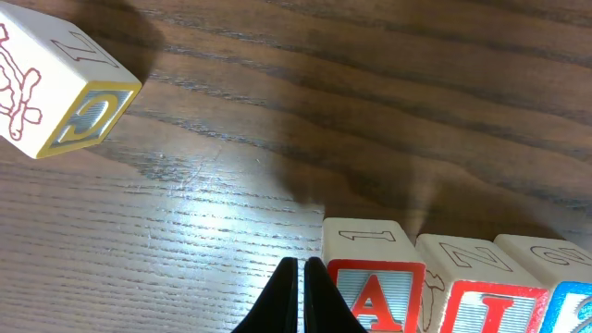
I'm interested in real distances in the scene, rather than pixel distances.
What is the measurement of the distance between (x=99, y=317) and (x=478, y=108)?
6.93 inches

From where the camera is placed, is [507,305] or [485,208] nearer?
[507,305]

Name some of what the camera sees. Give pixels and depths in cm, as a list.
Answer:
- loose cube (55, 88): 7.7 cm

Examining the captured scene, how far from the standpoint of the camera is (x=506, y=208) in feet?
0.37

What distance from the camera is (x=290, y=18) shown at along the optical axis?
99 millimetres

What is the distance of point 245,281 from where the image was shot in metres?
0.12

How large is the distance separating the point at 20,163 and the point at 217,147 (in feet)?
0.25

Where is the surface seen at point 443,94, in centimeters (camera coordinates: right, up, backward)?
(5.1, 2.5, -10.4)

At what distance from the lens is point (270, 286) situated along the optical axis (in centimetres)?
7.2

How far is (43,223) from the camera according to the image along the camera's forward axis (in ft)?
0.39

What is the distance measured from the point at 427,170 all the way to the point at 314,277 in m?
0.06

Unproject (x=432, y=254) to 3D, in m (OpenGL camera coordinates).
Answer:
(0.046, -0.030, -0.102)

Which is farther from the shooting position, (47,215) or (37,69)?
(47,215)

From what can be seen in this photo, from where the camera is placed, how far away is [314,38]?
101 millimetres

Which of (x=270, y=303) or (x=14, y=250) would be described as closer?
(x=270, y=303)

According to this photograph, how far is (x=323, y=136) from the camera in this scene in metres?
0.11

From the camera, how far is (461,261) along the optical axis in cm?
9.7

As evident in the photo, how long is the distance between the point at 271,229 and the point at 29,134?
0.08m
